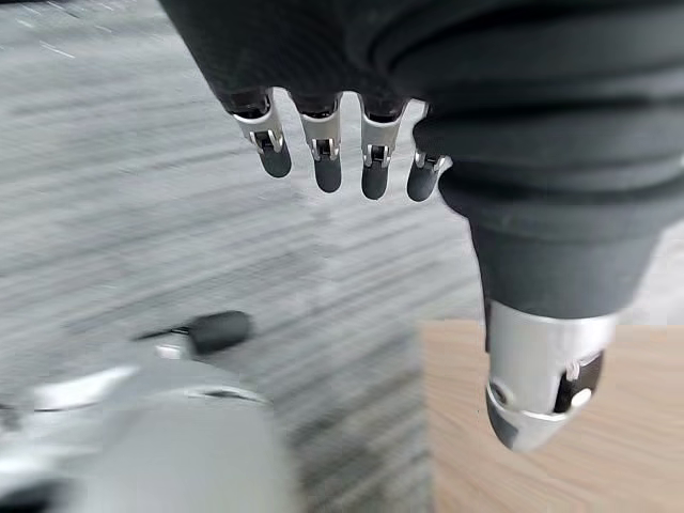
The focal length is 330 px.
Query: Between the point at <513, 438> and the point at <398, 237>, which is further from where the shot was taken?
Result: The point at <398, 237> is the more distant one.
Query: Tell me if the point at <105, 110> is nearer to the camera than 100 cm. Answer yes or no.
Result: Yes
Query: distance the point at <435, 313> and the point at <83, 204>
A rough figure will do.
Result: Straight line: 70 cm.
Query: Which is nearest the camera out of the point at <435, 313> and the point at <517, 313>?
Result: The point at <517, 313>, it seems.
Query: Looking at this photo, what's the depth of the point at <83, 204>? A rough figure will do.
Result: 55 cm or so.
Query: If I'm looking through this camera, how far away is the point at <64, 157>? A rough figure will do.
Result: The camera is 54 cm from the point at <64, 157>.
Query: Q: distance between the point at <513, 438> and the point at <398, 237>? A rough figure will do.
Result: Straight line: 70 cm.
Query: what is distance between the point at <105, 110> and the point at <517, 313>
A rough figure will do.
Result: It comes to 74 cm.
